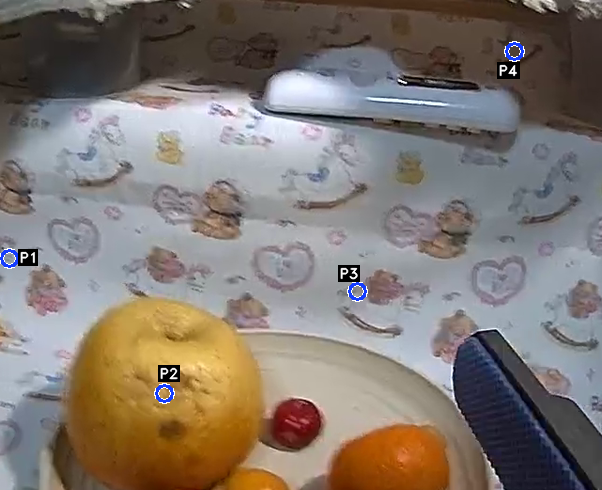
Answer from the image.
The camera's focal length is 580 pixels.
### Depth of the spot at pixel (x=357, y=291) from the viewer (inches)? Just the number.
13.6

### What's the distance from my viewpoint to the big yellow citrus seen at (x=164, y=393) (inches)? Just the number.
8.1

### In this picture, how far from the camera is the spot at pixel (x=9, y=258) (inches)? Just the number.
13.8

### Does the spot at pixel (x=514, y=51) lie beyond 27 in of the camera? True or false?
False.

